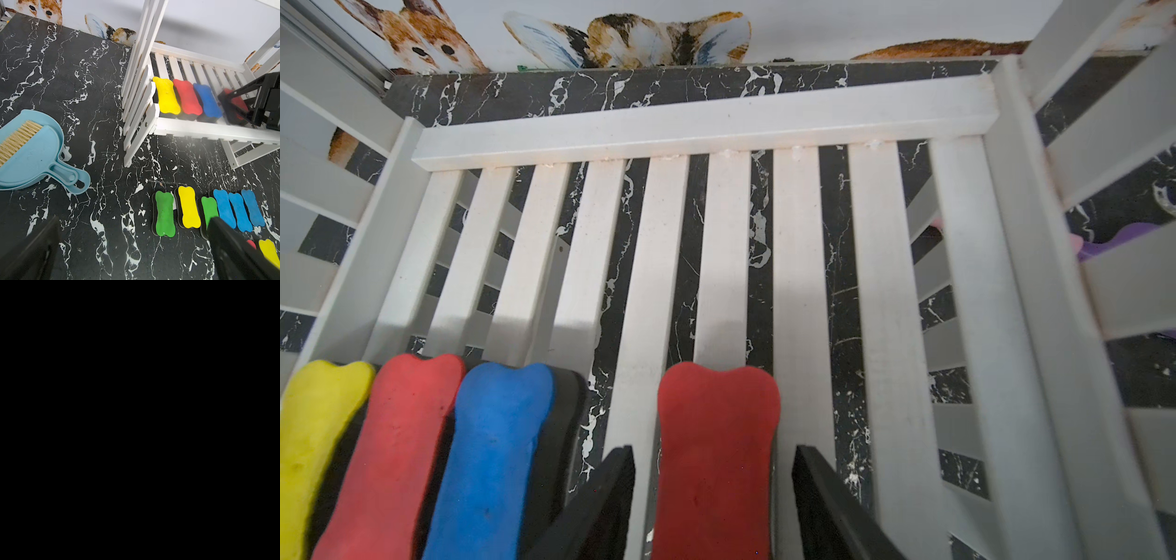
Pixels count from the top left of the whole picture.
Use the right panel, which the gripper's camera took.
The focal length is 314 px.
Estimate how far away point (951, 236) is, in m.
0.117
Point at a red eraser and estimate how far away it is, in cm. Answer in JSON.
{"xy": [718, 402], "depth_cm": 9.6}
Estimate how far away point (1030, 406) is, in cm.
9.7
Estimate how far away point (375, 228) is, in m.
0.153
